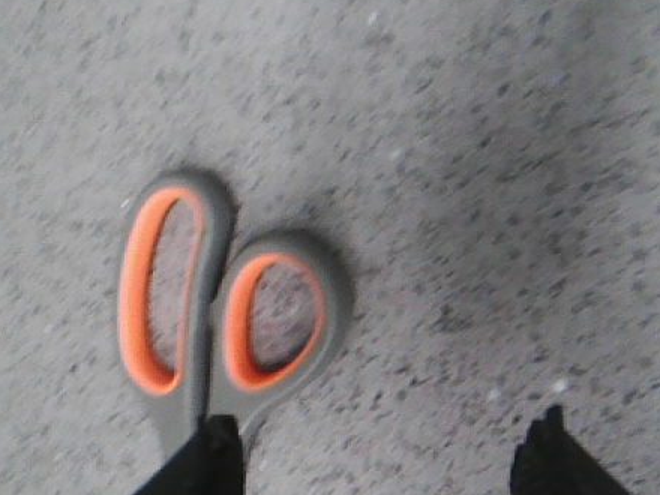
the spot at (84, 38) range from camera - 246 millimetres
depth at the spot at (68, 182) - 257 millimetres
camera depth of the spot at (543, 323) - 191 millimetres
